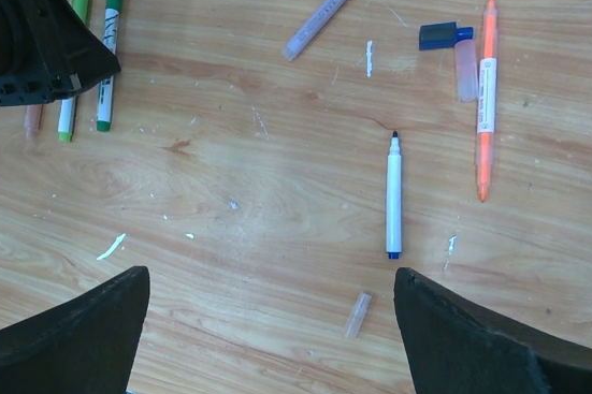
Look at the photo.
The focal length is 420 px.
do i go right to grab the orange pen at (x=488, y=63)?
(A) No
(B) Yes

(B)

Which way is the blue cap at (x=443, y=35) from the fingertips, left or right, and how far?
(A) 11.8 centimetres to the right
(B) 11.8 centimetres to the left

(A)

What's the distance from my viewpoint to the orange pen at (x=488, y=63)?
(A) 12.8 centimetres
(B) 27.0 centimetres

(B)

the depth at the blue cap at (x=443, y=35)?
(A) 10.7 centimetres
(B) 17.1 centimetres
(C) 27.4 centimetres

(C)

